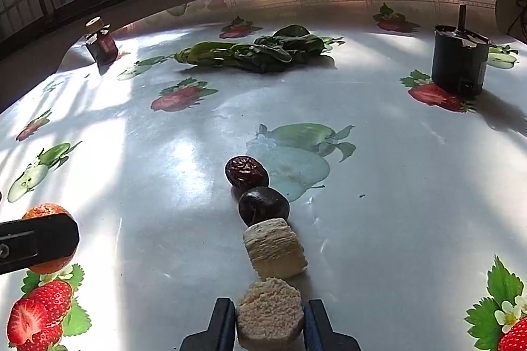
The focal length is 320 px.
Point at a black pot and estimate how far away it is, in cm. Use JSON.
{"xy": [460, 61], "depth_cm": 23.4}
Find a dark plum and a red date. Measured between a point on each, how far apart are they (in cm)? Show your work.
Dark plum: at (264, 206), depth ≈ 16.3 cm
Red date: at (247, 171), depth ≈ 18.5 cm
Offset in the image plane ≈ 2.3 cm
Depth offset = 18.5 − 16.3 = 2.2 cm
Straight-line distance = √(offset in the image plane² + depth offset²) = √(2.3² + 2.2²) = 3.2 cm
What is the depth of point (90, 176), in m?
0.244
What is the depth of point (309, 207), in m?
0.183
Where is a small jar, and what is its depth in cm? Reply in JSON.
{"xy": [101, 42], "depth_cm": 51.0}
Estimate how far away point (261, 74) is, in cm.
32.7
